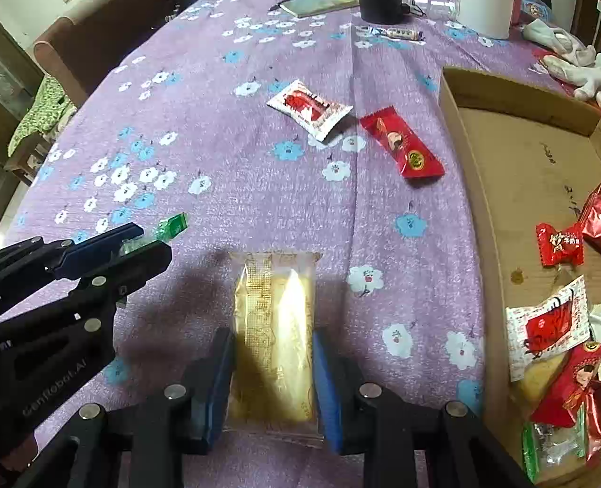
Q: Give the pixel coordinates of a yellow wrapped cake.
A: <274, 320>
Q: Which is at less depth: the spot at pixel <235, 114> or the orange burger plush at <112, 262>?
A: Not in the image.
